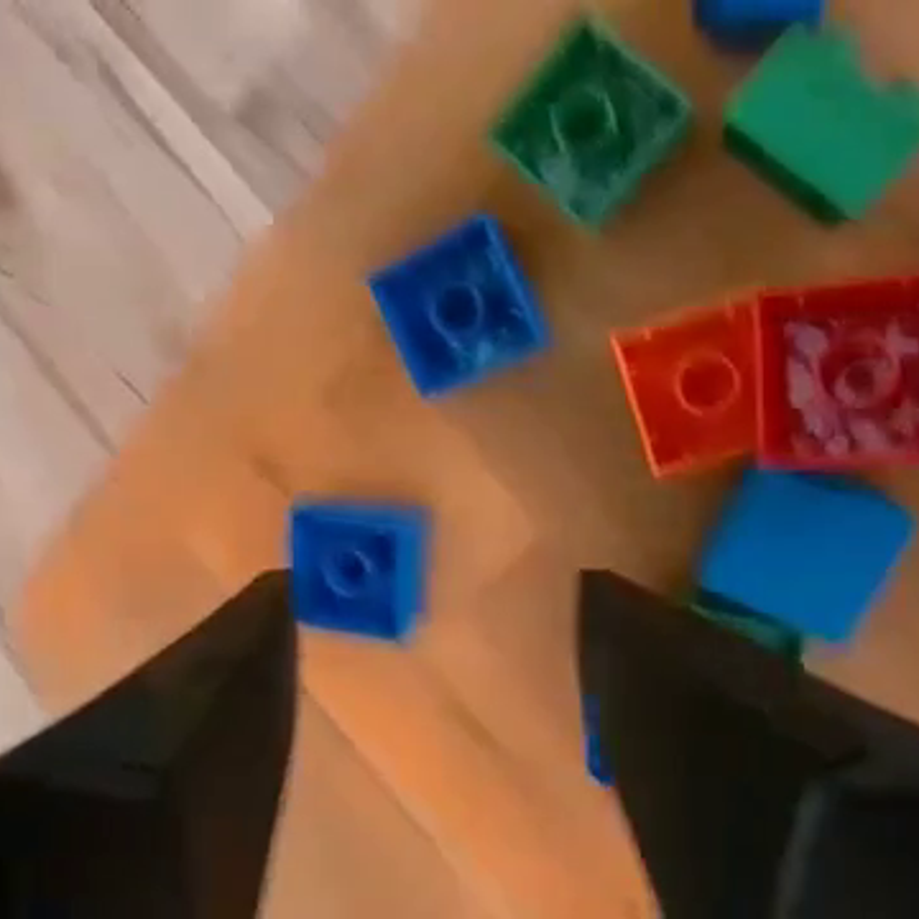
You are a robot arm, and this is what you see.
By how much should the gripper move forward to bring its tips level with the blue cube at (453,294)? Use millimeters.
The forward offset of the blue cube at (453,294) from the gripper's fingertips along the gripper's axis is 100 mm.
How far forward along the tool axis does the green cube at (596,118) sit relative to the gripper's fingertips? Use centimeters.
To be level with the green cube at (596,118), the gripper must still advance 9.8 cm.
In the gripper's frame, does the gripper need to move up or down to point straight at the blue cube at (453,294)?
To aim directly at the blue cube at (453,294), the end effector must shift, in its own frame, up.
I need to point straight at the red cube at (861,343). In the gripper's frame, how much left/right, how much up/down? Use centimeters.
In the tool frame, pointing the fingers straight at the red cube at (861,343) calls for a shift of 8.3 cm right and 2.2 cm up.
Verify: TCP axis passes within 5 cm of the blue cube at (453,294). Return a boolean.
True
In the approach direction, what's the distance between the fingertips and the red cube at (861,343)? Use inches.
The forward distance from the fingertips along the tool axis to the red cube at (861,343) is 2.4 in.
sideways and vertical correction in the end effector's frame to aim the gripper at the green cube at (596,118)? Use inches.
Aligning the claw with the green cube at (596,118) in the gripper's own frame takes 1.5 in right and 2.5 in up.
